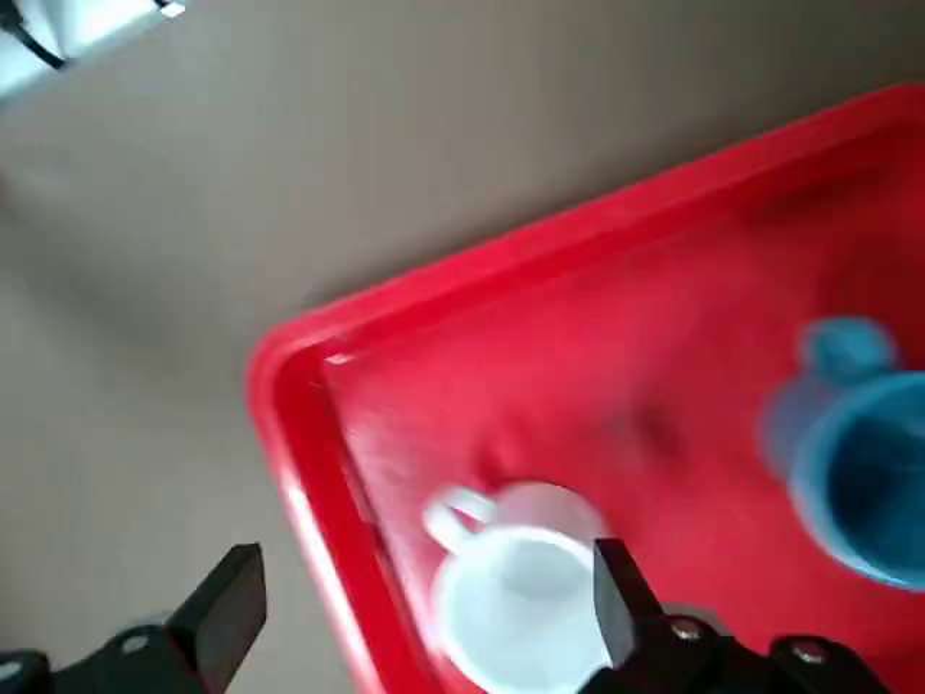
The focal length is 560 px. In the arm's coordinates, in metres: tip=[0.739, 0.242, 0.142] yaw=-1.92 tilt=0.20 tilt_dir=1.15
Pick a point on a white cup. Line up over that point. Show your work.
White cup: pixel (515, 618)
Going straight down, the gripper lands at: (501, 431)
Offset right in the picture ≈ 0.011 m
Offset up in the picture ≈ -0.084 m
Picture right, in the arm's axes = (cos(yaw), sin(yaw)) = (cos(-1.92), sin(-1.92)) = (-0.342, -0.940)
Picture up, in the arm's axes = (-sin(yaw), cos(yaw)) = (0.940, -0.342)
Move = offset right * picture right + offset up * picture up = 0.011 * (-0.342, -0.940) + (-0.084) * (0.940, -0.342) = (-0.083, 0.018) m
Goal = tip + move = (0.739, 0.242) + (-0.083, 0.018) = (0.656, 0.260) m
Distance to move = sqrt((-0.083)^2 + 0.018^2) = 0.085 m
Already lined up (within 0.02 m)? 0.085 >= 0.02, so no
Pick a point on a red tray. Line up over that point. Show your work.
Red tray: pixel (601, 350)
Going straight down, the gripper lands at: (501, 431)
Offset right in the picture ≈ 0.049 m
Offset up in the picture ≈ 0.042 m
Picture right, in the arm's axes = (cos(yaw), sin(yaw)) = (cos(-1.92), sin(-1.92)) = (-0.342, -0.940)
Picture up, in the arm's axes = (-sin(yaw), cos(yaw)) = (0.940, -0.342)
Move = offset right * picture right + offset up * picture up = 0.049 * (-0.342, -0.940) + 0.042 * (0.940, -0.342) = (0.023, -0.060) m
Goal = tip + move = (0.739, 0.242) + (0.023, -0.060) = (0.762, 0.182) m
Distance to move = sqrt(0.023^2 + (-0.060)^2) = 0.064 m
Already lined up (within 0.02 m)? 0.064 >= 0.02, so no
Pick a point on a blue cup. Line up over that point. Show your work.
Blue cup: pixel (843, 415)
Going straight down, the gripper lands at: (501, 431)
Offset right in the picture ≈ 0.129 m
Offset up in the picture ≈ 0.028 m
Picture right, in the arm's axes = (cos(yaw), sin(yaw)) = (cos(-1.92), sin(-1.92)) = (-0.342, -0.940)
Picture up, in the arm's axes = (-sin(yaw), cos(yaw)) = (0.940, -0.342)
Move = offset right * picture right + offset up * picture up = 0.129 * (-0.342, -0.940) + 0.028 * (0.940, -0.342) = (-0.018, -0.131) m
Goal = tip + move = (0.739, 0.242) + (-0.018, -0.131) = (0.721, 0.111) m
Distance to move = sqrt((-0.018)^2 + (-0.131)^2) = 0.132 m
Already lined up (within 0.02 m)? 0.132 >= 0.02, so no
